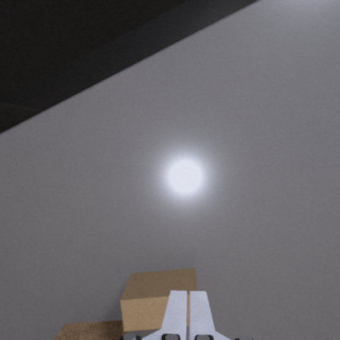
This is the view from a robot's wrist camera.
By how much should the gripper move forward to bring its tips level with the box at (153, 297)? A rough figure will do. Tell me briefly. The box at (153, 297): 10 cm.
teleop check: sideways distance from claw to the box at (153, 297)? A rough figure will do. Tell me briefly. 3 cm to the left to line up with the box at (153, 297).
